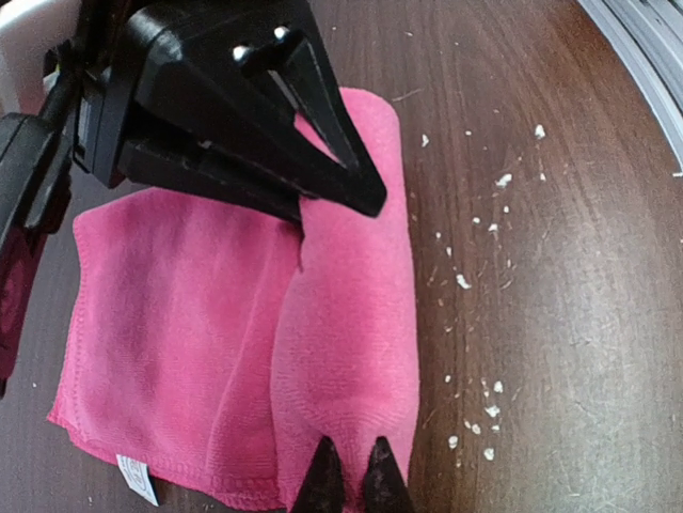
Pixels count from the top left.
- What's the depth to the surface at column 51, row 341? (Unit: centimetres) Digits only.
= 19.8
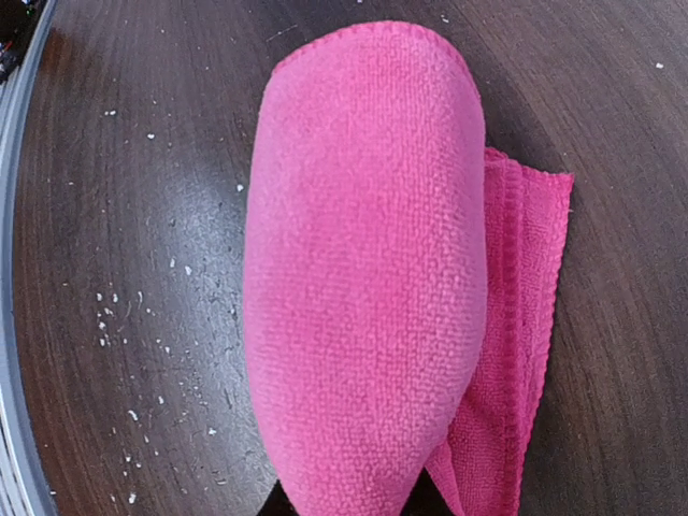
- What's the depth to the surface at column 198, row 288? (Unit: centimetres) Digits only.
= 14.3
